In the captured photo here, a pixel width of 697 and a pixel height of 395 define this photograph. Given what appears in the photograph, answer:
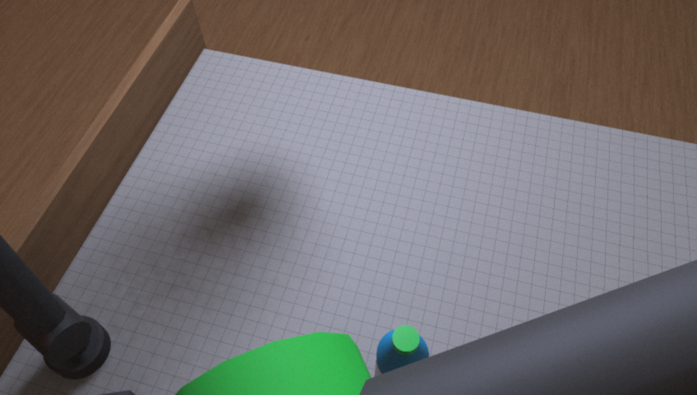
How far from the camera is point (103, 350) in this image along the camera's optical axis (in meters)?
0.771

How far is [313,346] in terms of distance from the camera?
21.0 cm

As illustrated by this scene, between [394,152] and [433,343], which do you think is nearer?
[433,343]

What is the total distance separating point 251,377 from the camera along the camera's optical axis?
0.198m

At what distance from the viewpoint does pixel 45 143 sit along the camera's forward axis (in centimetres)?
178.4

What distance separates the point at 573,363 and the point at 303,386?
94 mm

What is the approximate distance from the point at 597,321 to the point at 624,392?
0.027m

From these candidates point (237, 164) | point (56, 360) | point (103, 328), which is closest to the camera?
point (56, 360)

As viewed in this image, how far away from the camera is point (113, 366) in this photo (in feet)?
2.562

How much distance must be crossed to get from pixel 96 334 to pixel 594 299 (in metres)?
0.718

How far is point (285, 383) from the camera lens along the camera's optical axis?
7.74 inches

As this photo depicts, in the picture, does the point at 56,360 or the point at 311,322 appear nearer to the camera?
the point at 56,360

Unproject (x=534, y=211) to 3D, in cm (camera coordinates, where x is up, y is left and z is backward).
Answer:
(-2.2, -30.0, -91.2)

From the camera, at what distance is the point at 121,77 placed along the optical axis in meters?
1.941

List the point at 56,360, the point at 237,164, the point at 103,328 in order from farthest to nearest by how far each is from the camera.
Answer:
the point at 237,164
the point at 103,328
the point at 56,360

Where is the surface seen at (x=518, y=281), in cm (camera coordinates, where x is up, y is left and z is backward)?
(-12.4, -25.3, -84.4)

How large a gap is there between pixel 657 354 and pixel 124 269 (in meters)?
0.807

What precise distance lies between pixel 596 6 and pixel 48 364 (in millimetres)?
2120

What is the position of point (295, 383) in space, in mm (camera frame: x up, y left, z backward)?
(-65, 18, -197)

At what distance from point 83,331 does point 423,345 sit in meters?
0.427

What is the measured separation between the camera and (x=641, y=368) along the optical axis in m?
0.192

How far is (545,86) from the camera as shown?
189.0 cm
